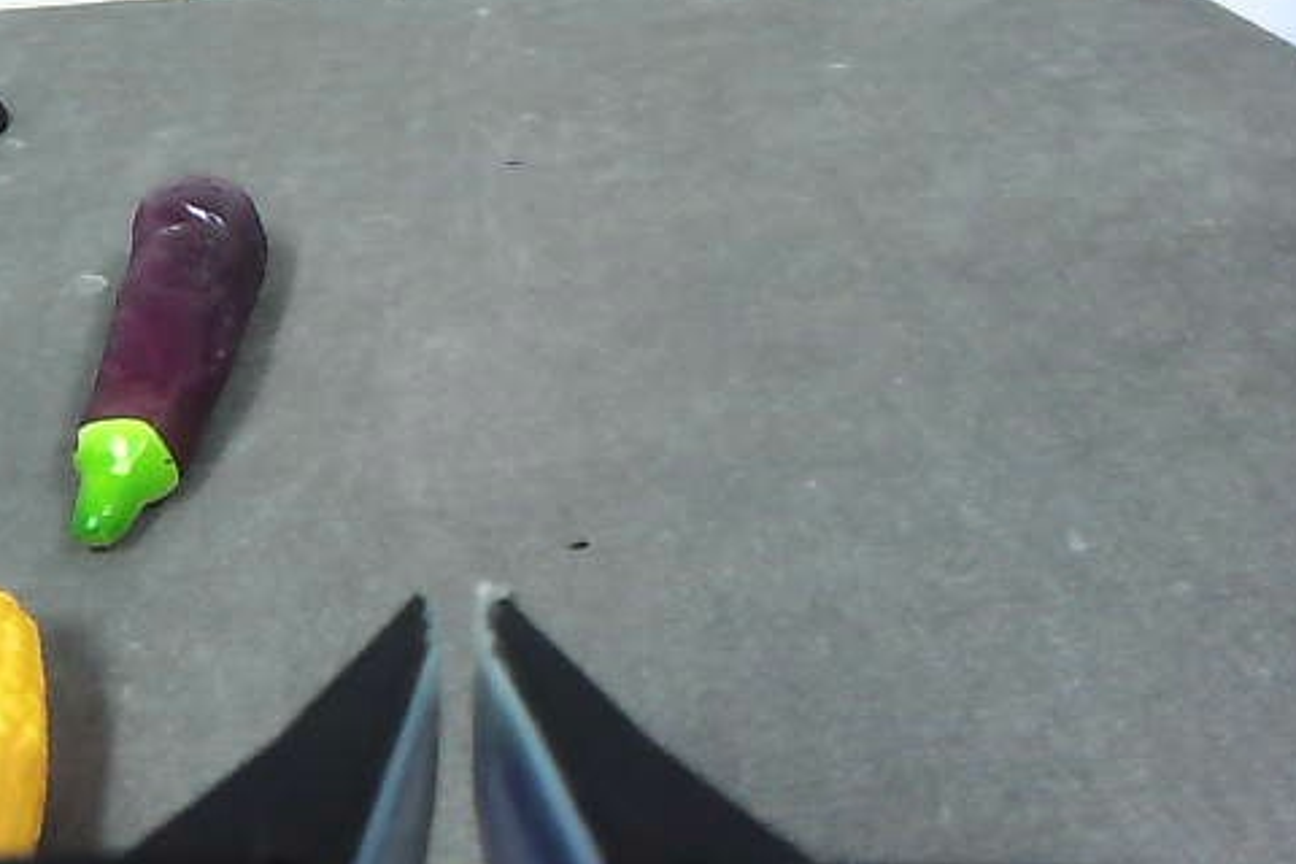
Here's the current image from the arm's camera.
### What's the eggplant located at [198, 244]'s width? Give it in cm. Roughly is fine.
3

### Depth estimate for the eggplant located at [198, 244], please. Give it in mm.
381

